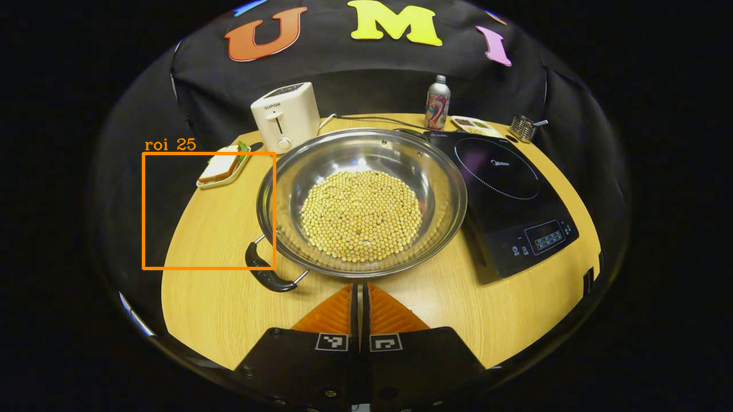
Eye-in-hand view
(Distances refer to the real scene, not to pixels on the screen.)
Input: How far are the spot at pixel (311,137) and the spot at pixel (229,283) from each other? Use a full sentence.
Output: The straight-line distance between the spot at pixel (311,137) and the spot at pixel (229,283) is 0.367 metres.
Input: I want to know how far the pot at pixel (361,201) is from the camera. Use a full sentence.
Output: The camera is separated from the pot at pixel (361,201) by 0.257 metres.
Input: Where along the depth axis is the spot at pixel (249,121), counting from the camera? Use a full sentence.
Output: The spot at pixel (249,121) has a depth from the camera of 0.503 metres.
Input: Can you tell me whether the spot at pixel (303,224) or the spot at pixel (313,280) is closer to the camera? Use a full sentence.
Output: Between the spot at pixel (303,224) and the spot at pixel (313,280), the one more in the foreground is the spot at pixel (313,280).
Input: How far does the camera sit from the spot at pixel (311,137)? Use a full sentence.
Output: From where the picture was taken, the spot at pixel (311,137) is about 0.376 metres away.
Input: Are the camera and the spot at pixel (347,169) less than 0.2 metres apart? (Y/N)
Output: N
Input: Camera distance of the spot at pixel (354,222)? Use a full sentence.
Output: The camera is separated from the spot at pixel (354,222) by 0.238 metres.
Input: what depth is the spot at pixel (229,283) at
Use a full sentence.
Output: From the viewpoint of this photo, the spot at pixel (229,283) is 0.188 metres away.
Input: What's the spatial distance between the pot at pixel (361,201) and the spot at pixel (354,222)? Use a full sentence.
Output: Measured in 3D, the distance from the pot at pixel (361,201) to the spot at pixel (354,222) is 0.039 metres.
